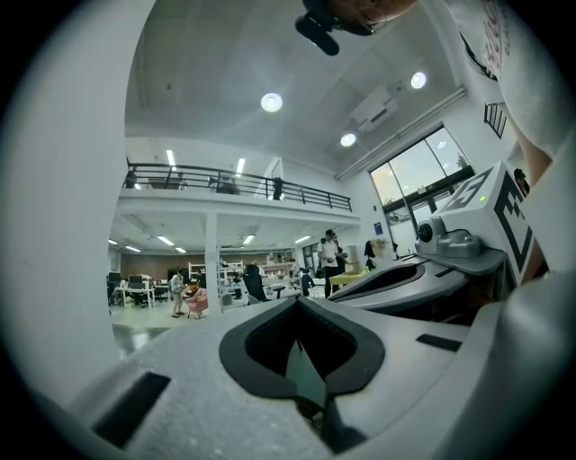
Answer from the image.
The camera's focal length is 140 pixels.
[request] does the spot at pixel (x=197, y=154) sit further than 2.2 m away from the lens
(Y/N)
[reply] Y
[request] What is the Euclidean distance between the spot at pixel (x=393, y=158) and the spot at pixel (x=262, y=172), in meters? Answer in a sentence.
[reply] The straight-line distance between the spot at pixel (x=393, y=158) and the spot at pixel (x=262, y=172) is 5.61 m.
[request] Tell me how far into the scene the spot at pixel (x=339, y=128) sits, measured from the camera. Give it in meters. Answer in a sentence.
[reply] The depth of the spot at pixel (x=339, y=128) is 4.31 m.
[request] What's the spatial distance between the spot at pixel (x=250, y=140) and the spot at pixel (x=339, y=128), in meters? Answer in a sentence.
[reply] Between the spot at pixel (x=250, y=140) and the spot at pixel (x=339, y=128), the distance is 3.31 m.
